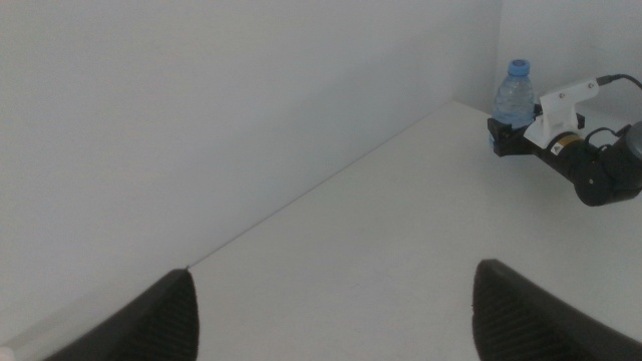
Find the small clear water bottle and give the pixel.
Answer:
(512, 95)

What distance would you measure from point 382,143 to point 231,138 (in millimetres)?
337

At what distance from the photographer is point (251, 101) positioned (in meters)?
0.657

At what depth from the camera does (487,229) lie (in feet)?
2.259

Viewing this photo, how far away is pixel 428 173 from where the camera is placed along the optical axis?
0.806 metres

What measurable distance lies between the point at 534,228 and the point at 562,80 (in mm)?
393

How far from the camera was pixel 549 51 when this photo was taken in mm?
893

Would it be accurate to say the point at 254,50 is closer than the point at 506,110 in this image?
Yes

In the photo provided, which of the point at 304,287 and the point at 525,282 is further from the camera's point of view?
the point at 304,287

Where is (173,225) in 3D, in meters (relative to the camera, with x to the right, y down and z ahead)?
(-0.219, 0.066, 0.673)

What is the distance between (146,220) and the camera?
0.640 metres

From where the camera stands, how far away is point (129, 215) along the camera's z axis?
62.0cm

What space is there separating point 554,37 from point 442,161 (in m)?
0.330

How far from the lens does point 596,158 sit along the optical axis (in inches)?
22.59

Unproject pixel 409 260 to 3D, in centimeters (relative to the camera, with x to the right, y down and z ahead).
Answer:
(13.1, 11.8, 67.4)

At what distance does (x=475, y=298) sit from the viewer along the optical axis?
11.8cm

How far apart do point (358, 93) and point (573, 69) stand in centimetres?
43.1

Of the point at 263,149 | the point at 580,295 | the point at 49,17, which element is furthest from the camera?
the point at 263,149
